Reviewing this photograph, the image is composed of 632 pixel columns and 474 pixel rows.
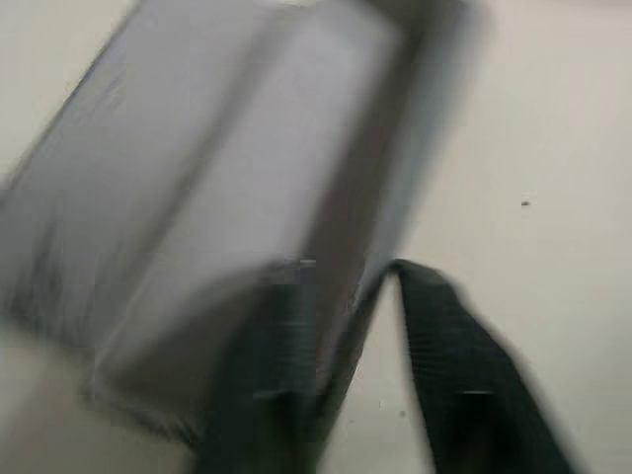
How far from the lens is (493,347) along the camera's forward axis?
7.2 centimetres

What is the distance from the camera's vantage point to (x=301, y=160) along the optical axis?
123 millimetres

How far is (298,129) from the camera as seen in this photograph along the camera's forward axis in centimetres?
12.7

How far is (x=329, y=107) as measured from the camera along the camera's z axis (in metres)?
0.131

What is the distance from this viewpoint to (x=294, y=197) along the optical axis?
0.387 ft

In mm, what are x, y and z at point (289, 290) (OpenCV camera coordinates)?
(-5, 11, 80)

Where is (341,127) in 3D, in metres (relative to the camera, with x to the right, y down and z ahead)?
(0.008, -0.037, 0.129)

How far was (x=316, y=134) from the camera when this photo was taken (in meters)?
0.127

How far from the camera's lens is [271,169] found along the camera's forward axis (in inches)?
4.73

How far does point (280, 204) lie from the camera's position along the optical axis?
0.116 meters
